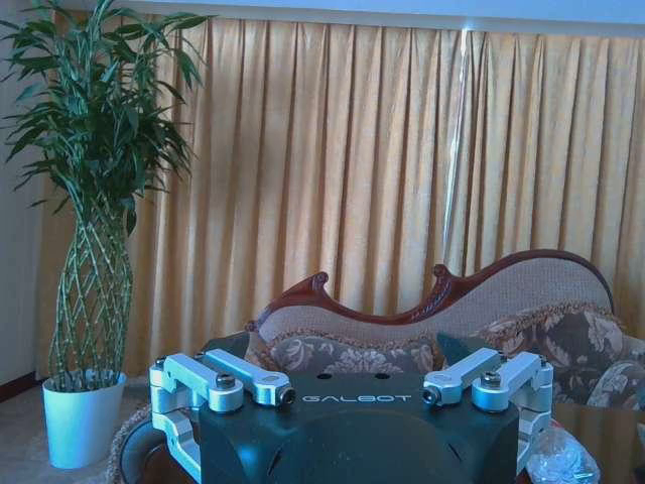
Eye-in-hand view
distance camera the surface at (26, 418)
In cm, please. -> 207.5 cm
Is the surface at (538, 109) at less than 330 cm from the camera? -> yes
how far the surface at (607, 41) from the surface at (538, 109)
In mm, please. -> 556 mm
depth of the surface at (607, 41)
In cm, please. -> 235.8 cm
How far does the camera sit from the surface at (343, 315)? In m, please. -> 1.865 m
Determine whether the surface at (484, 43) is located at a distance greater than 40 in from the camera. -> yes
